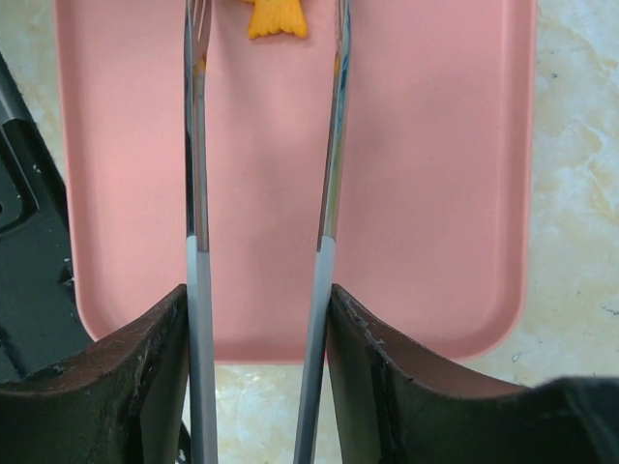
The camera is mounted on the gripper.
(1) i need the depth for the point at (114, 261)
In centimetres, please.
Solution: 20.8
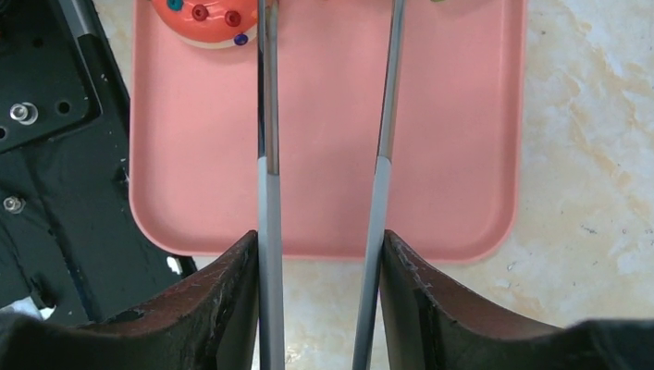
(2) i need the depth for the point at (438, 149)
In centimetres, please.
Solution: 23.4
